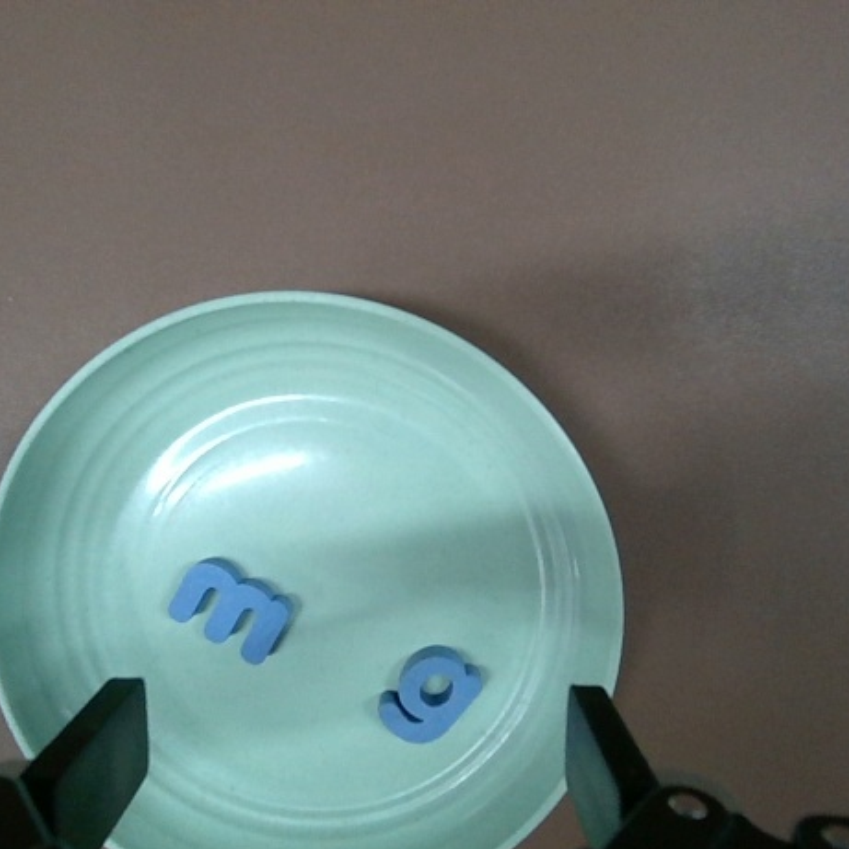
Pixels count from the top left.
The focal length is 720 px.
Relative to my fingers, the green plate at (326, 442) is on my left.
Measured along the approach axis, the fingertips are short of the green plate at (326, 442) by 8 cm.
